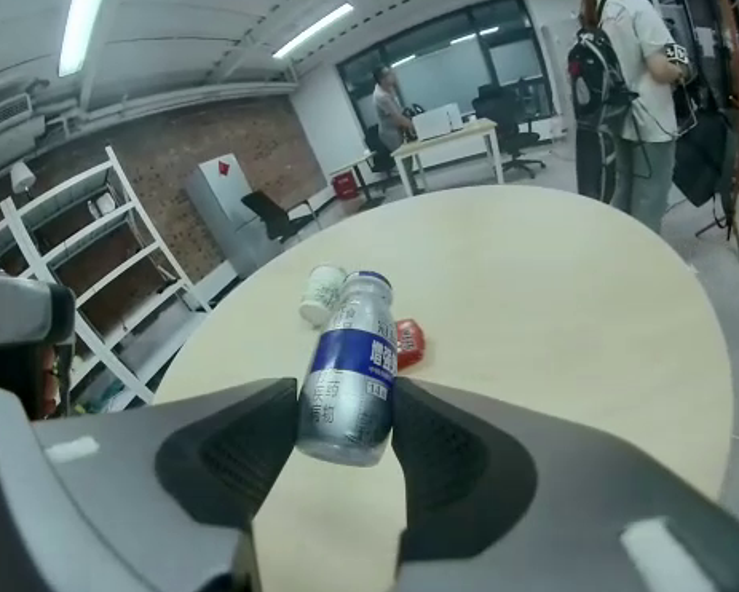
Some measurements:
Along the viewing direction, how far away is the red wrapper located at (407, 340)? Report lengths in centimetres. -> About 28.7 cm.
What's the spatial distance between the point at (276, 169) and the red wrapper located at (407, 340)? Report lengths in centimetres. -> About 452.9 cm.
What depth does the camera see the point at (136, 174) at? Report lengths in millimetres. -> About 1839 mm.
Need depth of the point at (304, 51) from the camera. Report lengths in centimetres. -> About 300.2 cm.
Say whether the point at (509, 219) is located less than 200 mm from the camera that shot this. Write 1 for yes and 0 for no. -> 0
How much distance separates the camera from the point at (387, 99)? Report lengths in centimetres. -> About 212.0 cm.
